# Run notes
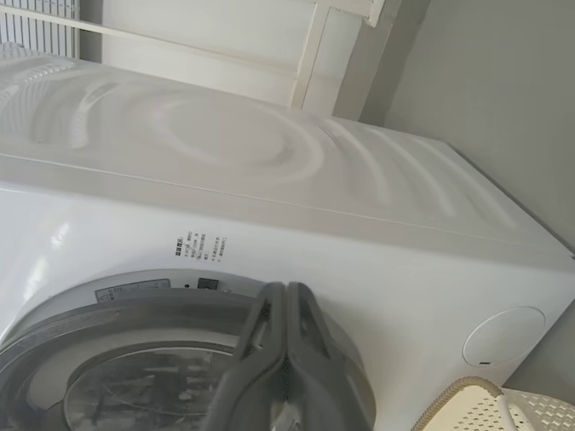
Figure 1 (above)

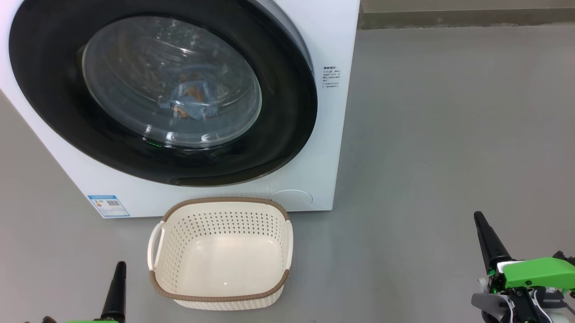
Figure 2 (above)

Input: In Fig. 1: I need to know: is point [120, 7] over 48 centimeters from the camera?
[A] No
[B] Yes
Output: [B] Yes
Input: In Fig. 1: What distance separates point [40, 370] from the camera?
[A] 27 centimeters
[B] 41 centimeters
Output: [B] 41 centimeters
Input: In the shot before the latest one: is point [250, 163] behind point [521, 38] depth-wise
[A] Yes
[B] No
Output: [B] No
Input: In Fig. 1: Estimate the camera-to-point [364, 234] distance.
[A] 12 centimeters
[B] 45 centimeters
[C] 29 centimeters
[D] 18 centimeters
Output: [B] 45 centimeters
